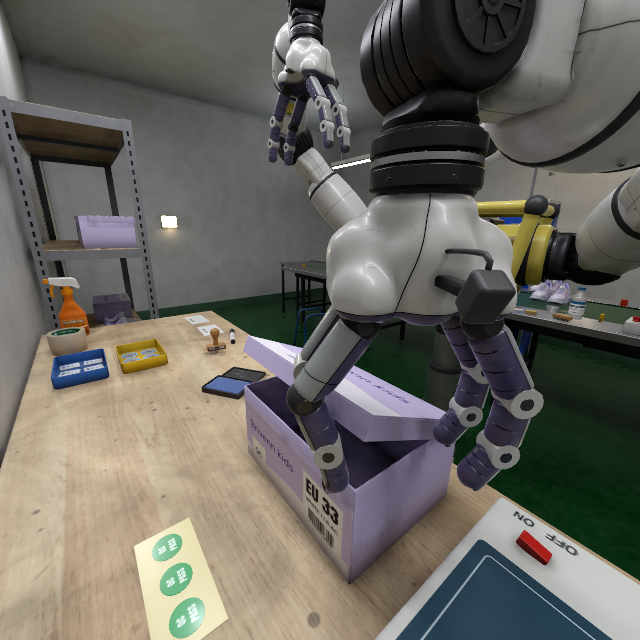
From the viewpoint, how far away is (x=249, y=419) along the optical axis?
0.536 m

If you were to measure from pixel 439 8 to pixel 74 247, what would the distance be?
177.2 cm

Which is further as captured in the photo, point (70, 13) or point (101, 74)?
point (101, 74)

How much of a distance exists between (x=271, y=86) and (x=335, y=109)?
12.287 ft

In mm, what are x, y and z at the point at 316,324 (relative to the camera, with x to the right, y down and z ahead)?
(-48, 62, 4196)

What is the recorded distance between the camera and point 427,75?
0.616 feet

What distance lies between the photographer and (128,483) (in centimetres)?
49.9

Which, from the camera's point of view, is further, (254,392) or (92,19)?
(92,19)

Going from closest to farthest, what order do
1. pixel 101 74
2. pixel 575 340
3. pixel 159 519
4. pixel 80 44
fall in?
pixel 159 519 → pixel 575 340 → pixel 80 44 → pixel 101 74

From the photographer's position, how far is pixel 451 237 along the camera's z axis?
198 millimetres

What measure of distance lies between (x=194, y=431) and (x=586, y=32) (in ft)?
2.429

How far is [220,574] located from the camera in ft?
1.214

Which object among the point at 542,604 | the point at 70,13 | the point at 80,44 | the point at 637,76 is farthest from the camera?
the point at 80,44

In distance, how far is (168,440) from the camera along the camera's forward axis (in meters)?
0.600

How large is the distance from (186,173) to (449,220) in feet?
16.045

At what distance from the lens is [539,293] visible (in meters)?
2.232

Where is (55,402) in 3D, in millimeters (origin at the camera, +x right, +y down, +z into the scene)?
(-630, 196, 723)

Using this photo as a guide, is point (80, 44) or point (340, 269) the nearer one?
point (340, 269)

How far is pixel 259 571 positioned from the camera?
0.374m

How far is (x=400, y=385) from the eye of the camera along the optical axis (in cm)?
258.2

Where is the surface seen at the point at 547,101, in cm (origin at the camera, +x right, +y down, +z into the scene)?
(16.6, -15.9, 22.1)

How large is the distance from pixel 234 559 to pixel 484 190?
4.584 meters

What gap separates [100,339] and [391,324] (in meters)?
2.856
